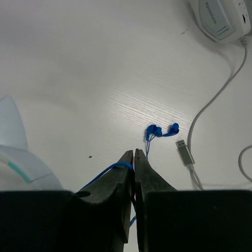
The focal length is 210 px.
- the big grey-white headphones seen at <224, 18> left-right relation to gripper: Right.
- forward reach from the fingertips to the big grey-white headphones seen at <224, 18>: 28 cm.
